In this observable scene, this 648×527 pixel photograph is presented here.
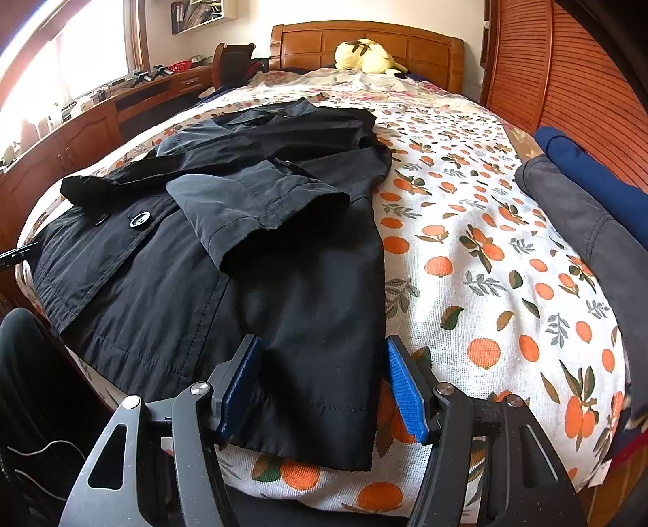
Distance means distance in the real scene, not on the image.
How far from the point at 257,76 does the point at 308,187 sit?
164.3 cm

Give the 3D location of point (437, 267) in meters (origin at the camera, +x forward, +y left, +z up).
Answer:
(0.151, -0.075, 0.006)

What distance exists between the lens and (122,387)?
0.097 m

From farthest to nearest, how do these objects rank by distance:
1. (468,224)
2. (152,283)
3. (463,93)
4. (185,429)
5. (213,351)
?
(463,93) → (468,224) → (152,283) → (213,351) → (185,429)

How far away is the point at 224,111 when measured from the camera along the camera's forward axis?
0.568 m

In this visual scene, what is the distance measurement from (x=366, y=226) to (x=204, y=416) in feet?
0.476

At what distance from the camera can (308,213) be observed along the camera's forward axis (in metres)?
0.164

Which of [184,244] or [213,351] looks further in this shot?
[184,244]

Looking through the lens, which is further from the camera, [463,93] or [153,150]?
[463,93]

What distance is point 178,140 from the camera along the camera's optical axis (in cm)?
37.0

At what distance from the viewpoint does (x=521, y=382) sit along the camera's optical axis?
3.65 inches

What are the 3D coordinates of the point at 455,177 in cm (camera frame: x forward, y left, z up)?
(29.0, -18.3, 13.6)

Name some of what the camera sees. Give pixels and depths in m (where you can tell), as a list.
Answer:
- slatted wooden wardrobe [575, 73]
- white orange-print bedspread [478, 259]: 0.168 m
- wooden headboard [387, 35]

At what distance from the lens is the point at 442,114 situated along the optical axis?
581mm

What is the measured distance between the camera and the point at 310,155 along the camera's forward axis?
0.288 m

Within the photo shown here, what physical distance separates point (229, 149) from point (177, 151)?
0.125 meters

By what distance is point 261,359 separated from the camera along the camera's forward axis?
10.8 cm

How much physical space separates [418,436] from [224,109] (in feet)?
2.632
